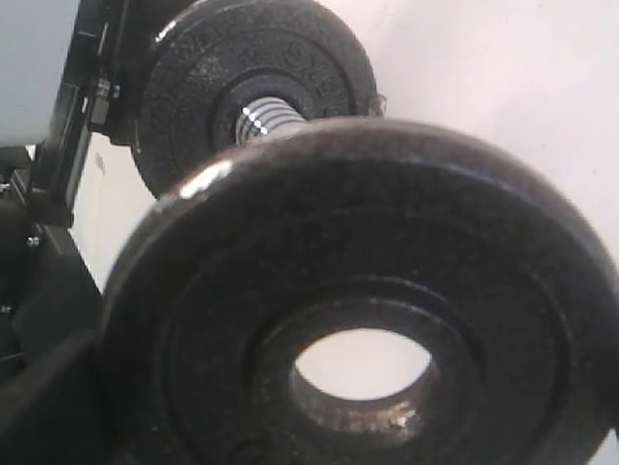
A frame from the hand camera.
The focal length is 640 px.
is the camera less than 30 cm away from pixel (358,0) No.
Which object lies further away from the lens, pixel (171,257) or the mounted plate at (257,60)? mounted plate at (257,60)
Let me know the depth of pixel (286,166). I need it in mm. 87
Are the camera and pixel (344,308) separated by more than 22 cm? No.
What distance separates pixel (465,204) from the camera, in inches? 3.5
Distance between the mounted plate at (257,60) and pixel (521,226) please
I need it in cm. 16.1
